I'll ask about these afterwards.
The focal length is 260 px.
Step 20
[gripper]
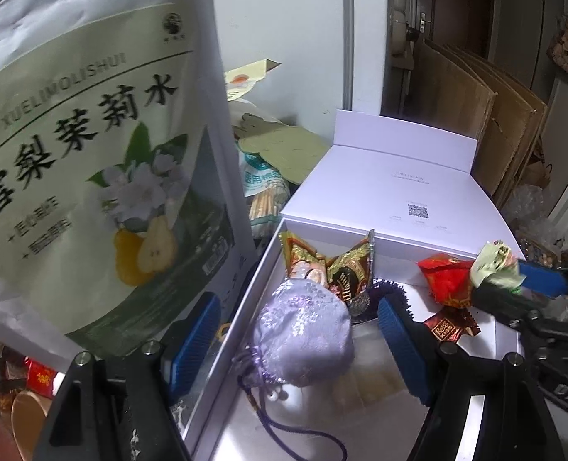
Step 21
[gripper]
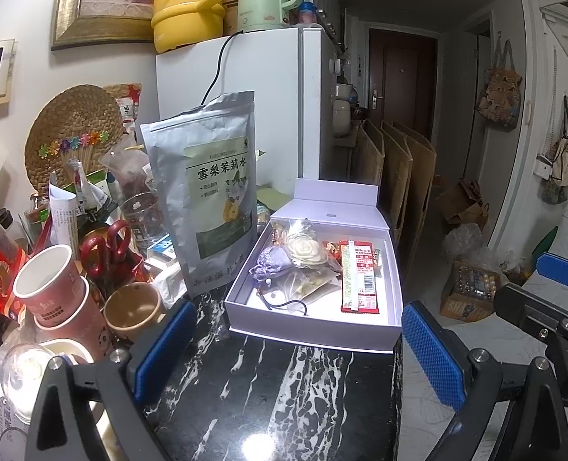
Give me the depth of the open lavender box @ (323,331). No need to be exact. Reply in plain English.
Roughly 286 mm from the viewpoint.
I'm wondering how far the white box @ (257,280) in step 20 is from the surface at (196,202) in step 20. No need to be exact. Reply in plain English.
Just about 67 mm.
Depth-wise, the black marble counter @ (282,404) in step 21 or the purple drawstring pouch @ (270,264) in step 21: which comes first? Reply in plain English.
The black marble counter.
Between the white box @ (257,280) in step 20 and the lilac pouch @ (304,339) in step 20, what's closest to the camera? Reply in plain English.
The lilac pouch is in front.
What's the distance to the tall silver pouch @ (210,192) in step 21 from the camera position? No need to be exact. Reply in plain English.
Its depth is about 337 mm.
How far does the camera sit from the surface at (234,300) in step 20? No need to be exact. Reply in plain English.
Estimated at 198 mm.
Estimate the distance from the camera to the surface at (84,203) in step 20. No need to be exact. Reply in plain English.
Depth: 79 mm.
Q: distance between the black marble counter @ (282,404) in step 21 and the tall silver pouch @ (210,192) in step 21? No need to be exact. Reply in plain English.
Best guess: 282 mm.
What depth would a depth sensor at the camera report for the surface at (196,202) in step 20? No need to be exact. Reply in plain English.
Approximately 132 mm.
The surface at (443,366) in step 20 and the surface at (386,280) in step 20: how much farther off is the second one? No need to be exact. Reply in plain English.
The surface at (386,280) in step 20 sits 148 mm further back.
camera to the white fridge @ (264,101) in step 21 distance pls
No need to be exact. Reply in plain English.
I'd say 584 mm.
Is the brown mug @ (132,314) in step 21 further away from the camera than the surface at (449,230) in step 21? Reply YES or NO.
NO
